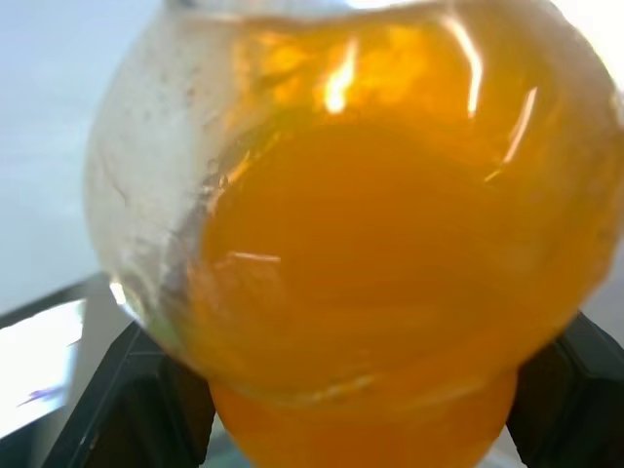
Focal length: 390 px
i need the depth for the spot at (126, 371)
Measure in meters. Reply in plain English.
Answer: In camera coordinates, the spot at (126, 371) has a depth of 0.064 m.
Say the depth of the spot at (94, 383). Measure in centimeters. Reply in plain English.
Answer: From the viewpoint of this photo, the spot at (94, 383) is 6.3 cm away.
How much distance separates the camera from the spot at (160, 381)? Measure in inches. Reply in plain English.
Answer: The distance from the camera to the spot at (160, 381) is 2.6 in.
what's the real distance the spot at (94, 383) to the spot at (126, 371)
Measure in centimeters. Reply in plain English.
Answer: The real-world distance between the spot at (94, 383) and the spot at (126, 371) is approximately 0.5 cm.
